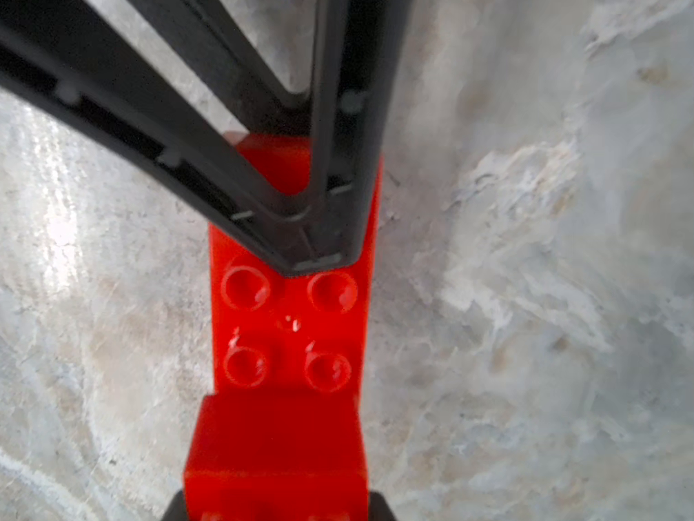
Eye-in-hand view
Prompt: Find the depth of the longer red lego brick at 287,331.
A: 193 mm
B: 88 mm
Response: B

Prompt: Depth ordering question: the squarish red brick at 276,454 in front of the point at 516,83 relative to the camera?
A: No
B: Yes
Response: B

Prompt: How far are the point at 8,426 and the longer red lego brick at 287,331 from each other?
A: 122 mm
B: 181 mm
Response: A

Prompt: How far off is the point at 445,123 from whoever took this picture?
A: 119 mm
B: 70 mm
Response: A

Prompt: need distance the point at 570,397 to the squarish red brick at 276,454
A: 107 mm
B: 49 mm
Response: A

